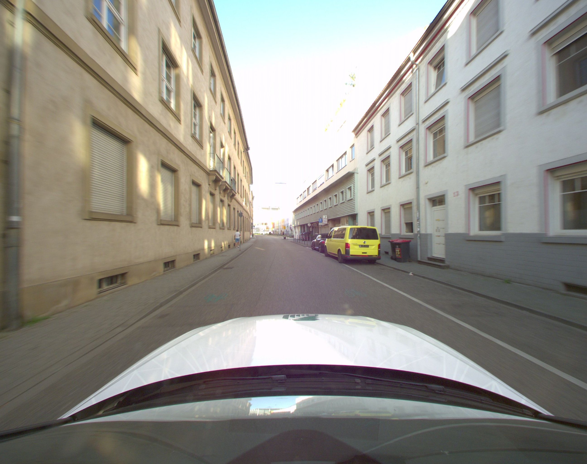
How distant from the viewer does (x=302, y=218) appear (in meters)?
41.7

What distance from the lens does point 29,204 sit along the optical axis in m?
3.57

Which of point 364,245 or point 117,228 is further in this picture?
point 364,245

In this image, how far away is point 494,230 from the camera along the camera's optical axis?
699 cm

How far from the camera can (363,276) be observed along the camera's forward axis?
782 centimetres

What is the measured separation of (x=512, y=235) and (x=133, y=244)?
10636mm

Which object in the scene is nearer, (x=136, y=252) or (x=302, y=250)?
(x=136, y=252)

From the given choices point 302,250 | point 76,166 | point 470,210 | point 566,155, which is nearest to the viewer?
point 76,166

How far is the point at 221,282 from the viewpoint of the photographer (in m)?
6.87

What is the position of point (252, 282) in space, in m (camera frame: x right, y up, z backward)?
(-1.38, -1.58, -6.74)

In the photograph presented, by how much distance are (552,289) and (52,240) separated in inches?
420

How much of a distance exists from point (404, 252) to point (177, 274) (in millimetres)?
9828

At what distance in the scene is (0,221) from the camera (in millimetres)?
3284

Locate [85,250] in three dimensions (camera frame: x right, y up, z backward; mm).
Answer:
(-4452, -399, -4601)

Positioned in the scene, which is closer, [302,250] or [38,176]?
[38,176]

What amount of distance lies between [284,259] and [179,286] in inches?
267

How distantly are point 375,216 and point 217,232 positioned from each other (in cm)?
1092

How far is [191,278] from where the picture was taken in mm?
7012

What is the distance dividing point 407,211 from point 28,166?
1304cm

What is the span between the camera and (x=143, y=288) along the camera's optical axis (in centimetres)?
579

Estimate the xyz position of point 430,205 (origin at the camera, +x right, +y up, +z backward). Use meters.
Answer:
(5.95, 1.09, -9.83)

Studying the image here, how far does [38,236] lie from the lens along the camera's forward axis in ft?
12.2

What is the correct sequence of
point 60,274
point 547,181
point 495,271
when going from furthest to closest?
1. point 495,271
2. point 547,181
3. point 60,274
